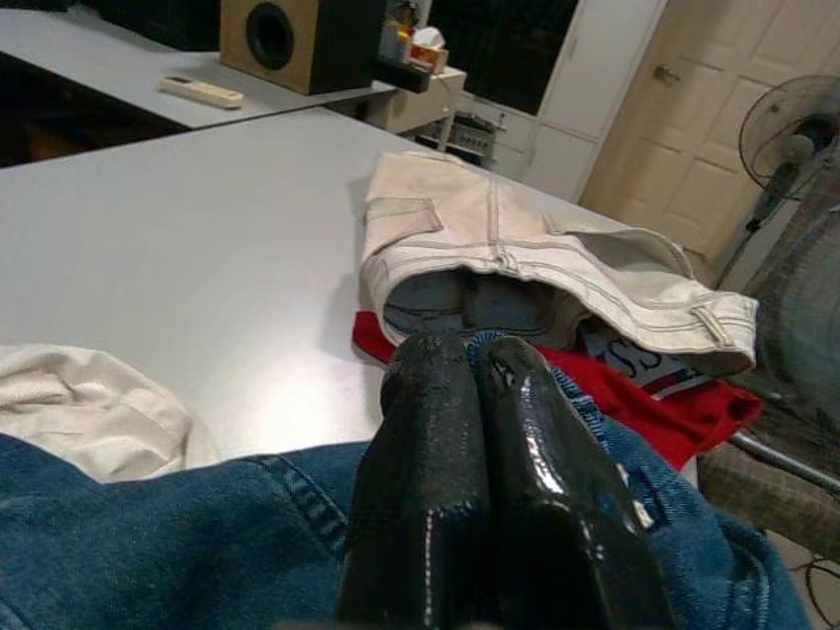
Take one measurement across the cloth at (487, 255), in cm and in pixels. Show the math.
True size ≈ 32.5 cm
Edge pixels: (365, 244), (691, 275)
Apparent size = √((691 - 365)² + (275 - 244)²) = 327 px
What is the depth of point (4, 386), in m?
0.300
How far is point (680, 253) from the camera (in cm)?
50.4
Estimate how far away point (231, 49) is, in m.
1.065
